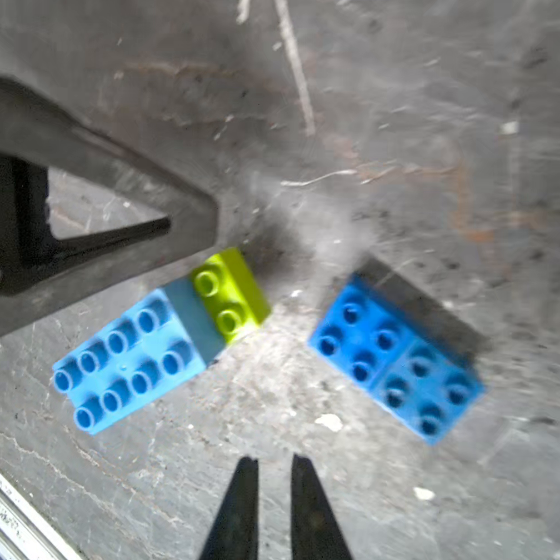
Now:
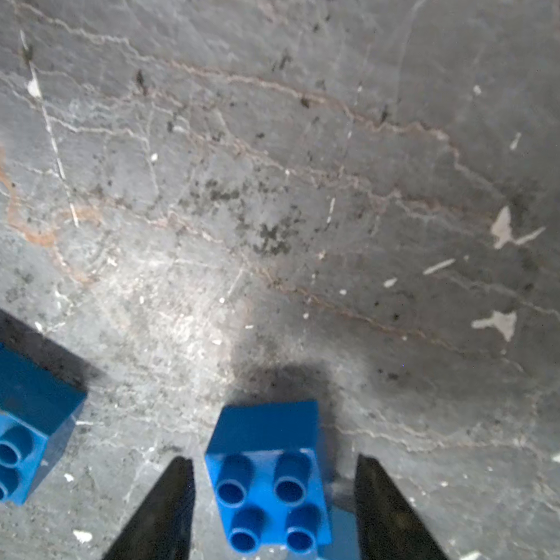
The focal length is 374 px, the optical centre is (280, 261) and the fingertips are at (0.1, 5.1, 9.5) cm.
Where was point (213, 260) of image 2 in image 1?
out of view
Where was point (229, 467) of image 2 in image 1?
out of view
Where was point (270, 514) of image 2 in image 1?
out of view
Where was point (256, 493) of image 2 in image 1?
out of view
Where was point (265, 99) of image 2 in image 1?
out of view
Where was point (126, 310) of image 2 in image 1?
[538, 297]
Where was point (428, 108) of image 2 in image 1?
out of view
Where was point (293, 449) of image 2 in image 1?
out of view
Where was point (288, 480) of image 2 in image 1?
out of view
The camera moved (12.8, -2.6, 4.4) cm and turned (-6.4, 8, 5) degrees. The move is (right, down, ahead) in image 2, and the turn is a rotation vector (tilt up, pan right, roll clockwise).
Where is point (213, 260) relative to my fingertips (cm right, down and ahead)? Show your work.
Match in image 1: out of view, so can't triangulate
Depth: about 10.8 cm
Right of the camera = (x - centre x) * depth / focal length = (213 - 280) * 10.8 / 374 = -1.9 cm
Down from the camera = (y - centre y) * depth / focal length = (260 - 261) * 10.8 / 374 = 0.0 cm
From the fingertips = (right, down, depth) - fingertips = (-1.9, 0.0, 10.8) - (0.1, 5.1, 9.5) = (-2.0, -5.1, 1.3) cm
Is that point where the fingertips would close? no
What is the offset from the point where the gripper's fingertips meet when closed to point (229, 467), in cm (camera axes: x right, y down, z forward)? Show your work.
Match in image 1: out of view, so can't triangulate
Depth: about 10.1 cm
Right of the camera: about -1.4 cm
Down from the camera: about 5.2 cm
From the fingertips = (right, down, depth) - fingertips = (-1.4, 5.2, 10.1) - (0.1, 5.1, 9.5) = (-1.5, 0.1, 0.6) cm
Is that point where the fingertips would close? yes
